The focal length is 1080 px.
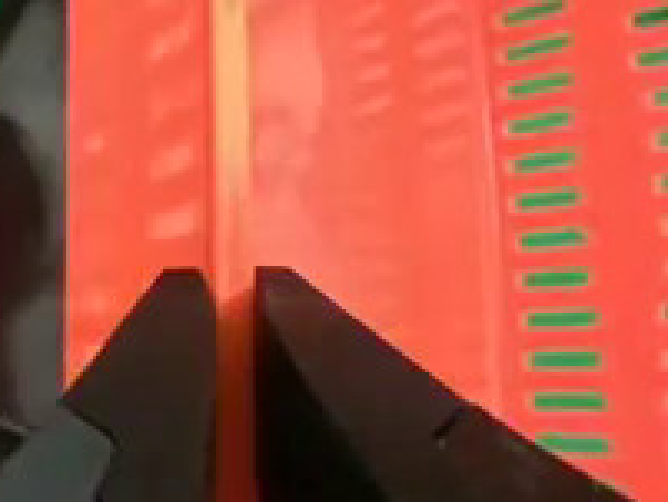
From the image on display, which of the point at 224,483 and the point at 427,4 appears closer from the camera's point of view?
the point at 224,483

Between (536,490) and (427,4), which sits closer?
(536,490)

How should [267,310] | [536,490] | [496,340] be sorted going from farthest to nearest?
[496,340]
[267,310]
[536,490]

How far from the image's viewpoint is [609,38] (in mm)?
197

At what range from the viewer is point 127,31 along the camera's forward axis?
5.19 inches

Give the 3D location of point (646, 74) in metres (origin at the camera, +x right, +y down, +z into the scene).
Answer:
(0.051, -0.030, 0.192)

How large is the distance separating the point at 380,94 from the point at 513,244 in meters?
0.037

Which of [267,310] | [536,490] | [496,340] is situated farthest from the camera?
[496,340]

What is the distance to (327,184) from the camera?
185mm

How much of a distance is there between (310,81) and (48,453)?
12.7 cm

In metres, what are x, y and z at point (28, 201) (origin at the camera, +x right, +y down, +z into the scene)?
(-0.077, -0.012, 0.263)

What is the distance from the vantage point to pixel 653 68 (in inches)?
7.53

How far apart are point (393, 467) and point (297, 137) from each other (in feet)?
0.388

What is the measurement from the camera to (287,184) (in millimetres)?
180

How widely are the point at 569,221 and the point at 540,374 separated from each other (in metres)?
0.027

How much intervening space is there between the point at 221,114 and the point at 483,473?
1.88 inches

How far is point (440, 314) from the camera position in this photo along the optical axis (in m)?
0.196

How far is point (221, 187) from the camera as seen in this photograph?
10.2 cm

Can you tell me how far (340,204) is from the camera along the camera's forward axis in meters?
0.186

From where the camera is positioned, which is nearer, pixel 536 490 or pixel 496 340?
pixel 536 490

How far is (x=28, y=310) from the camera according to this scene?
0.260 m

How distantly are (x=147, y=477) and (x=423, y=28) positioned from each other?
0.151m

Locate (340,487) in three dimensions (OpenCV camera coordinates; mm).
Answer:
(0, 15, 73)
